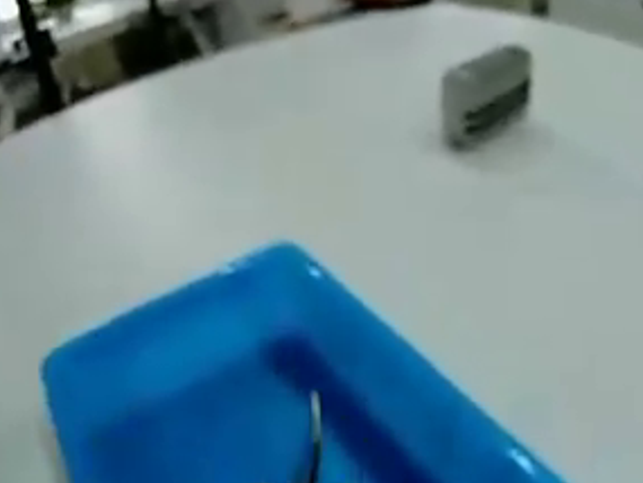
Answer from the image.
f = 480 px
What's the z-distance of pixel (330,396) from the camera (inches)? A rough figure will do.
about 8 in
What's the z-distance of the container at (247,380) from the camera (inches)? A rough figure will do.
about 8 in
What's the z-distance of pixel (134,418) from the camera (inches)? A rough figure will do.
about 8 in
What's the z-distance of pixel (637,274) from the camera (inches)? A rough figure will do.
about 10 in
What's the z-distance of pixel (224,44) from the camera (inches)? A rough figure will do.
about 86 in
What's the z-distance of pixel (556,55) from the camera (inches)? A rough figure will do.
about 25 in
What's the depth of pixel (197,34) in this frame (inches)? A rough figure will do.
about 81 in
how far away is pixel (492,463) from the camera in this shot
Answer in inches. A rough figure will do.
about 5 in
